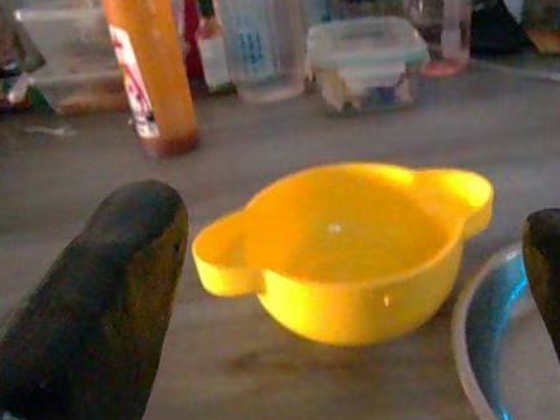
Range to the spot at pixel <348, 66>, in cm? The spot at pixel <348, 66> sits about 45.1 cm away.
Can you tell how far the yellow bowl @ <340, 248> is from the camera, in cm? Maybe 28.1 cm.
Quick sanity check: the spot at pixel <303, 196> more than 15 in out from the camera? No
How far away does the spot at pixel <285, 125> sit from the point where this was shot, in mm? Its depth is about 491 mm.
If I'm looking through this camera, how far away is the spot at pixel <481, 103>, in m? Approximately 0.475 m.
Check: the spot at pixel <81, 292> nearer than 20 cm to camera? Yes
